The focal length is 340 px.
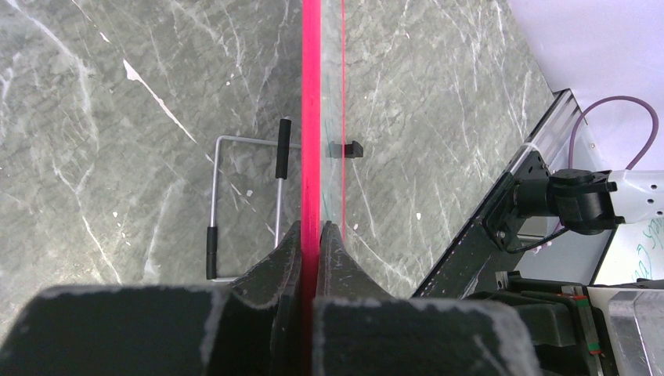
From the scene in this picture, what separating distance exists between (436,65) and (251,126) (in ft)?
1.026

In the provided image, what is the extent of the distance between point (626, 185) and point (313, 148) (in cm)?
49.4

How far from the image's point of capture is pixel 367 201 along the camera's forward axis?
44.4 centimetres

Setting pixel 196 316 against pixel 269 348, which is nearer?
pixel 196 316

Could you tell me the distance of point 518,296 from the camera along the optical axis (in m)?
0.229

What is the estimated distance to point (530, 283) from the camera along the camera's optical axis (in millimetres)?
243

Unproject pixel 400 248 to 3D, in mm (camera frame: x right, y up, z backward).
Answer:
(95, -80, -465)

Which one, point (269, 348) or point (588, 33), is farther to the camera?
point (588, 33)

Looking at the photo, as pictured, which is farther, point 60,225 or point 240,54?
point 240,54

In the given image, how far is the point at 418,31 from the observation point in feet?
1.655

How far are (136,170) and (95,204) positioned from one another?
1.80 inches

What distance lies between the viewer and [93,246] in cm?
30.2

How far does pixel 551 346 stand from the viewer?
20.1 centimetres

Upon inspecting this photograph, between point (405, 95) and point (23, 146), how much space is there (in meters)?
0.429

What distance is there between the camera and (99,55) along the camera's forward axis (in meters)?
0.312

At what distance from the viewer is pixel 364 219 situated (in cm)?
44.0

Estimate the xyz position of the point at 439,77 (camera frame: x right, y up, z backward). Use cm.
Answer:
(16.7, 17.3, -51.9)
